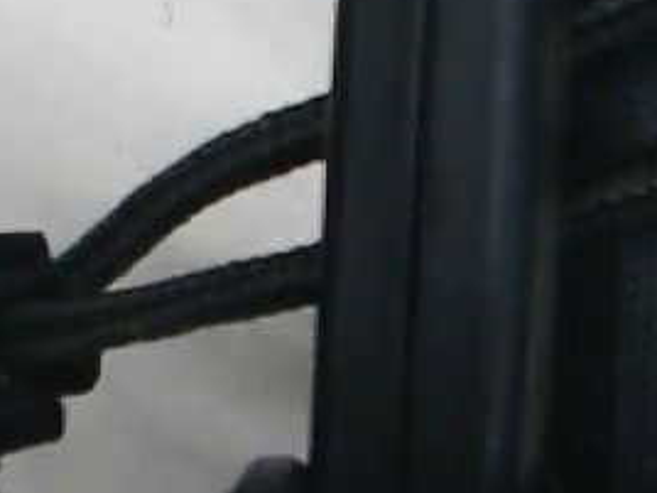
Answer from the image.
What is the distance between the camera and the surface at <386, 275>? (in mm) Return JSON. -> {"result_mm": 101}
Is the surface at <37, 106> in front of the surface at <628, 258>, as seen from the camera? Return JSON. -> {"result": false}
what depth is the surface at <440, 62> at
(in mm) Return JSON. -> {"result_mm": 101}
What distance is the surface at <403, 192> from the camera at? (in mm) Return JSON. -> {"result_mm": 101}
The surface at <535, 116> is less than 190 millimeters from camera, true? Return JSON. -> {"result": true}
Estimate the distance between the camera and the surface at <452, 42>. (in mm) Return JSON. -> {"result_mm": 100}
